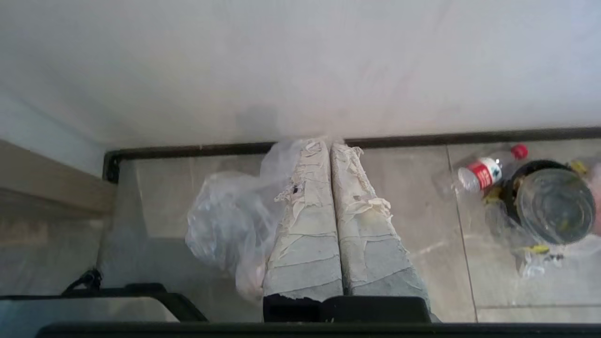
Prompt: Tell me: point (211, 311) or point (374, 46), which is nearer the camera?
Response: point (374, 46)

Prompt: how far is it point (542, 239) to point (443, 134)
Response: 29.1 cm

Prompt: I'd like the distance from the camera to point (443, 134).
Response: 70.7 cm

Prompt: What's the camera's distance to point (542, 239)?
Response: 60.8 cm

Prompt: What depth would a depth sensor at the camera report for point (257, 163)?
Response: 74.1 cm

